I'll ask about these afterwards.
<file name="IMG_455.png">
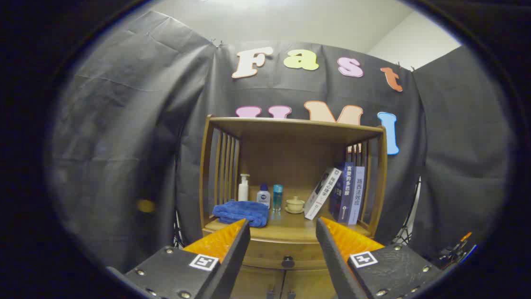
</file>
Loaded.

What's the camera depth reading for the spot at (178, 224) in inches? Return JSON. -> {"result_in": 29.0}
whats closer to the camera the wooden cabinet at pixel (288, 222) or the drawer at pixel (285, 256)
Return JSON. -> {"result": "drawer"}
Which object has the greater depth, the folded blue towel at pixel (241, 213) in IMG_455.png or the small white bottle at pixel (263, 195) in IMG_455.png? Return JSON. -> {"result": "small white bottle"}
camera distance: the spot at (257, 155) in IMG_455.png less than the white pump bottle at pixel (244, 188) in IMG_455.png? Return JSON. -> {"result": false}
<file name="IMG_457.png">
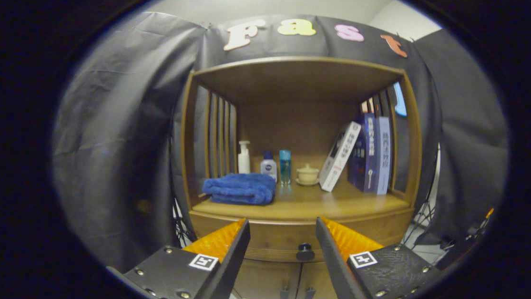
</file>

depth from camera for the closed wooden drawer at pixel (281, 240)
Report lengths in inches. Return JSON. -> {"result_in": 10.4}
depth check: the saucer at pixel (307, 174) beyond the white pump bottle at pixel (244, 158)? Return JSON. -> {"result": false}
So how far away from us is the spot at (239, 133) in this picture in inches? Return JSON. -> {"result_in": 26.6}
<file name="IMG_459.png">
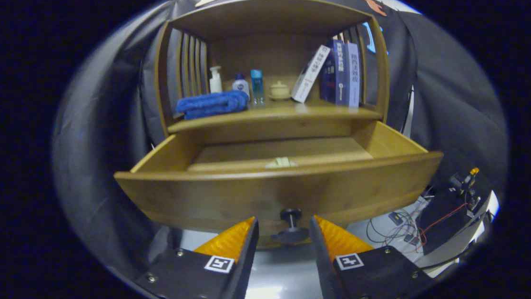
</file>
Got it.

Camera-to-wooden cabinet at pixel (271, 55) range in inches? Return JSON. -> {"result_in": 21.2}
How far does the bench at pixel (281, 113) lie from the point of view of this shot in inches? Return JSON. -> {"result_in": 13.0}
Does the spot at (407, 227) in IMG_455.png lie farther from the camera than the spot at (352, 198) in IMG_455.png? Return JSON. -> {"result": true}
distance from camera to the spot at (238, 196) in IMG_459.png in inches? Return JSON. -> {"result_in": 5.7}
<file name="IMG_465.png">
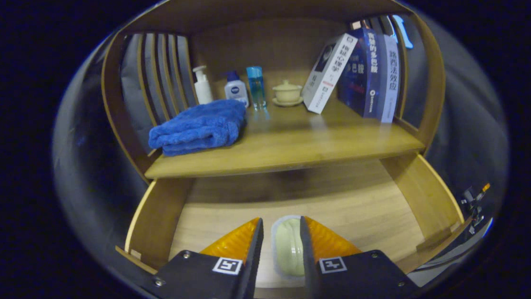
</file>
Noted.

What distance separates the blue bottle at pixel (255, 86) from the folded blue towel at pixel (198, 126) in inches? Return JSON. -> {"result_in": 8.8}
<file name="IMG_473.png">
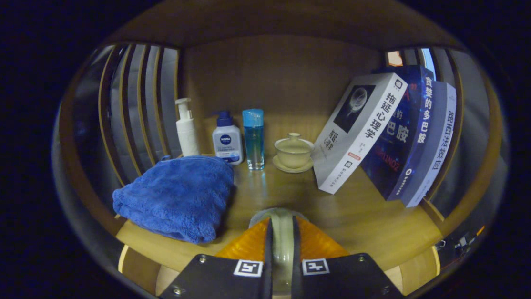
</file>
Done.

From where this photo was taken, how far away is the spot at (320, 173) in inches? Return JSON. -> {"result_in": 10.1}
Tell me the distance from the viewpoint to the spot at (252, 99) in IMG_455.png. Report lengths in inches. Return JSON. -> {"result_in": 36.3}
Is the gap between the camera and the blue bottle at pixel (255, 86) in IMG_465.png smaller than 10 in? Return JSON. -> {"result": false}
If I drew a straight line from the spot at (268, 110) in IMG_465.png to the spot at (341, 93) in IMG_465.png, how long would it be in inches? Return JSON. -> {"result_in": 9.2}
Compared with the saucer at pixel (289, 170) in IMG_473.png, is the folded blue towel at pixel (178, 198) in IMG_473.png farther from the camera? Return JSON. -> {"result": false}
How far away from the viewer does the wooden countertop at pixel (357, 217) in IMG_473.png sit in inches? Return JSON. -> {"result_in": 7.1}
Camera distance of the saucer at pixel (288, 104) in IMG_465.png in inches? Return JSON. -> {"result_in": 15.1}
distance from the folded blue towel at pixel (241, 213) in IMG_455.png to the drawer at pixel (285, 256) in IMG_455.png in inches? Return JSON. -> {"result_in": 8.2}
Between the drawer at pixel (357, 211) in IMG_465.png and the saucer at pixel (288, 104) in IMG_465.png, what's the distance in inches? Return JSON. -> {"result_in": 12.8}
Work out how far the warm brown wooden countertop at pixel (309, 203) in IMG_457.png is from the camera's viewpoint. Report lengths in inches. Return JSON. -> {"result_in": 13.8}
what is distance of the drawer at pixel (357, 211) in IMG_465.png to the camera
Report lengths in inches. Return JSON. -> {"result_in": 8.8}
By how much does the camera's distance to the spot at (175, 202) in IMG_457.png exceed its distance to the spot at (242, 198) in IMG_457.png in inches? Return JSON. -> {"result_in": 13.3}
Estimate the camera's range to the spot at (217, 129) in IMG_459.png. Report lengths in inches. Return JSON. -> {"result_in": 17.8}
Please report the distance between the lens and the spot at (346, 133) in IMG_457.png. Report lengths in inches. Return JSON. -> {"result_in": 17.2}
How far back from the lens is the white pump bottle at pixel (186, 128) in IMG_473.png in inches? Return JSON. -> {"result_in": 12.2}
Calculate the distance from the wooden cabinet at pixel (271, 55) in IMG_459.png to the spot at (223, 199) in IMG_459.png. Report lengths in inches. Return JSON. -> {"result_in": 25.5}
